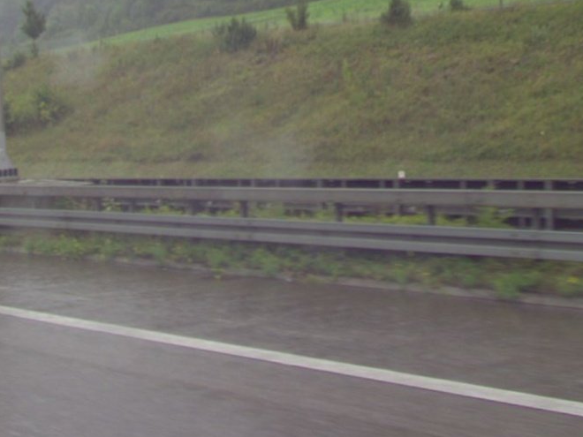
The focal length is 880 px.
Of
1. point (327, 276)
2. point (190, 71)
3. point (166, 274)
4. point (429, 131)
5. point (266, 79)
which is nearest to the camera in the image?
point (327, 276)

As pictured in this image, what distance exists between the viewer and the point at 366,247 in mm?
11160

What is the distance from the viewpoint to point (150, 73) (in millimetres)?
61461

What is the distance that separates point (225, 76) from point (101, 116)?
902cm

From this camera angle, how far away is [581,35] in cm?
4154

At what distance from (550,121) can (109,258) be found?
2561cm

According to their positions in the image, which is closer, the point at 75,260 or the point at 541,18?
the point at 75,260

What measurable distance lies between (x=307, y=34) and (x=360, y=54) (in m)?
8.45

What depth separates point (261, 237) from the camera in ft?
39.6

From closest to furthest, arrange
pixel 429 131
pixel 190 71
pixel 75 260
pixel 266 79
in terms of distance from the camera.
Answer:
1. pixel 75 260
2. pixel 429 131
3. pixel 266 79
4. pixel 190 71

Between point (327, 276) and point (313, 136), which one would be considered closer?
point (327, 276)

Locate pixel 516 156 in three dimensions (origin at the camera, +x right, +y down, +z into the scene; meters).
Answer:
(8.36, -2.31, 34.14)

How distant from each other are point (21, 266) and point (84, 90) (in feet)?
168

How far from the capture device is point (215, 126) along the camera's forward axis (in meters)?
48.6

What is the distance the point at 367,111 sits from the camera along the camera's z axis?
42.4 m

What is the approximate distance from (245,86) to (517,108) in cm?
1923

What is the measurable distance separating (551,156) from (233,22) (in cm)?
3083

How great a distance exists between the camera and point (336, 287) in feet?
37.2

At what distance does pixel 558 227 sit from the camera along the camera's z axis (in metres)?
11.7

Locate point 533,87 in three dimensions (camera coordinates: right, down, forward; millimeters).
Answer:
(10289, -5524, 39012)

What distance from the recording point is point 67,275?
14286mm

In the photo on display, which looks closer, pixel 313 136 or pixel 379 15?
pixel 313 136

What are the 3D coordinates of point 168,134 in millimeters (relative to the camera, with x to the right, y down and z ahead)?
(-7021, -4595, 49383)
